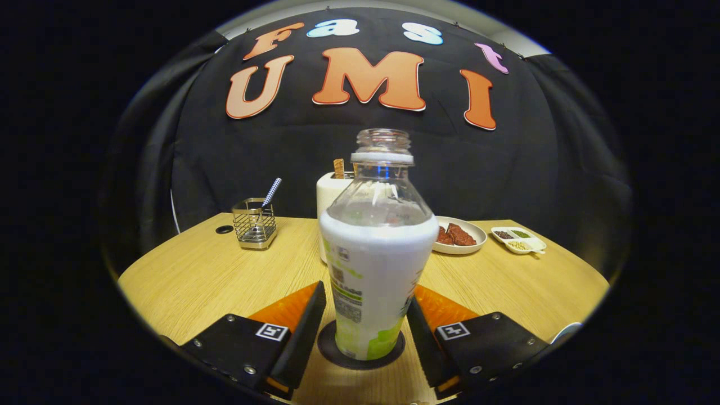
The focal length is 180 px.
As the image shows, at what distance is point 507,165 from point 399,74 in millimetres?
547

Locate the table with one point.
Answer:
(191, 281)

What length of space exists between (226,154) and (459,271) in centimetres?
74.9

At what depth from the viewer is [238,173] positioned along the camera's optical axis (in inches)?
20.10

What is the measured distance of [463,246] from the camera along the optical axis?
30.7cm

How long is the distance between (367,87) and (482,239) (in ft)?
1.809

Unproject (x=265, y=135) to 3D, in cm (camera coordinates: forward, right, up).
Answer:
(47.2, -31.1, 26.8)

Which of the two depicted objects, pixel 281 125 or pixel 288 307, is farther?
pixel 281 125

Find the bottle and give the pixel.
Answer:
(376, 265)

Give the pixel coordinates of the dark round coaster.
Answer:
(337, 352)

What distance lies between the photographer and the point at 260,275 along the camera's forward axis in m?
0.206

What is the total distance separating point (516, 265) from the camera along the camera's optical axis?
23.5 cm

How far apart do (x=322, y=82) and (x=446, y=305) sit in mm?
635

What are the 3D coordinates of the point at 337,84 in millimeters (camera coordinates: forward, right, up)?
(426, -81, 434)

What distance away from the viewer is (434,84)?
17.33 inches

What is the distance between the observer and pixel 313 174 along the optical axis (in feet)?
1.710

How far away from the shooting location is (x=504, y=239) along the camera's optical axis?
0.314 meters

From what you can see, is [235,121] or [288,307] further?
[235,121]

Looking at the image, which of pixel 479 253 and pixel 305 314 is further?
pixel 479 253

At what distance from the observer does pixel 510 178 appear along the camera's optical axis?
0.562 m
